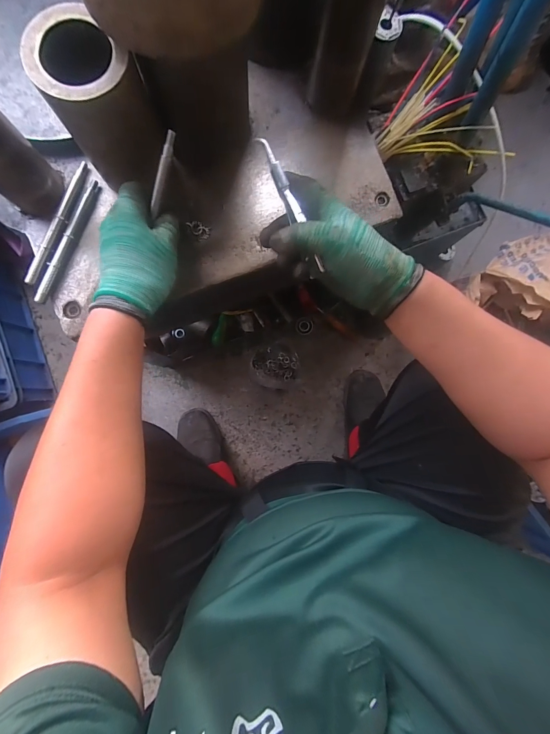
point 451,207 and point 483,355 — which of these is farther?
point 451,207

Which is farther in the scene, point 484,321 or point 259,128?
point 259,128

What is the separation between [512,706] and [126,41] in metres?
0.51

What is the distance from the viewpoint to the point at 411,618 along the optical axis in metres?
0.22

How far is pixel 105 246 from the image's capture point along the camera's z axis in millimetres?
305

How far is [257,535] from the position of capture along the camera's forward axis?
338mm

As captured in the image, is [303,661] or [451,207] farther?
[451,207]

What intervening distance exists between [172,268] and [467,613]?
0.37m

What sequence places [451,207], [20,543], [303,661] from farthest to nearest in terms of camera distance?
[451,207], [20,543], [303,661]

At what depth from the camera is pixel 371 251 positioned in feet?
0.86

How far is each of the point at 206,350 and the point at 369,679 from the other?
706mm

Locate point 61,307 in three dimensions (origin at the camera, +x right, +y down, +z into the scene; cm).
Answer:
(-26.1, -7.2, 37.8)

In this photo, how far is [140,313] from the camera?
0.980 feet

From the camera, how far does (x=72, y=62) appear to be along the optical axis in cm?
27.1

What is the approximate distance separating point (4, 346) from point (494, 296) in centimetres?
111.6

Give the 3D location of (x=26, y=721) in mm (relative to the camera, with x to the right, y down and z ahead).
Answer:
(-146, 208, 182)

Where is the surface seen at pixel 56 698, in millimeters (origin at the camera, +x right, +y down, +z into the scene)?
(-135, 205, 191)

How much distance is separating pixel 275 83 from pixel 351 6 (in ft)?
0.46

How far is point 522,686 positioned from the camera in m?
0.17

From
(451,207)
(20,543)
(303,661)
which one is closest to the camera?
(303,661)

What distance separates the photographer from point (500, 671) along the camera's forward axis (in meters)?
0.18

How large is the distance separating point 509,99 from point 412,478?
1266mm

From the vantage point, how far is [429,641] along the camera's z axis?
203 millimetres
